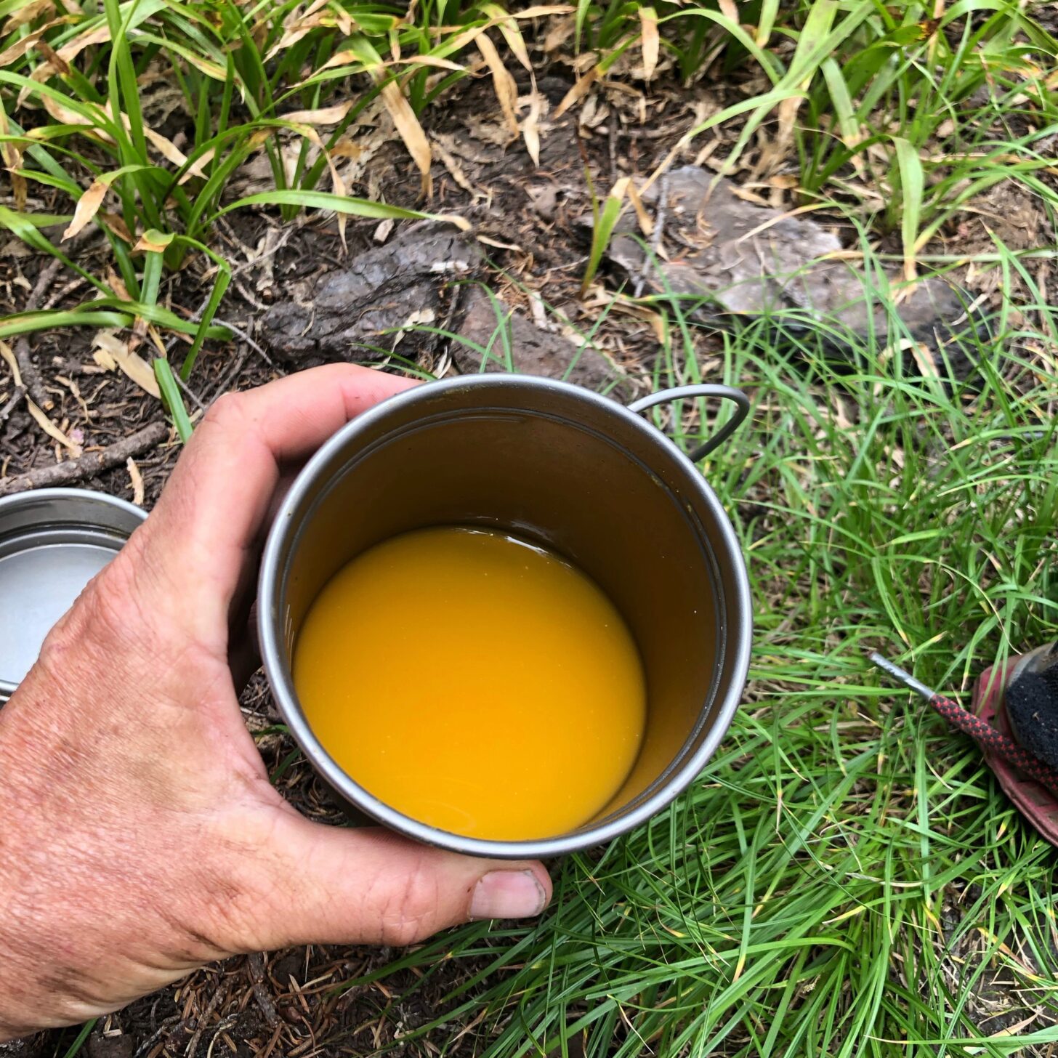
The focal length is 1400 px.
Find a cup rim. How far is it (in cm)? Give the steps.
Pixel: (410, 822)
Edge pixels: (261, 564), (731, 712)
Apparent span = √((731 − 261)² + (712 − 564)²) = 493 px
Actual span ≈ 8.9 cm
Depth = focal length × actual span / apparent span = 1400 × 8.9 / 493 = 25.3 cm
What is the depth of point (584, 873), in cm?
33.3
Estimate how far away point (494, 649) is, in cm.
33.4
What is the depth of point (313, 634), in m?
0.322
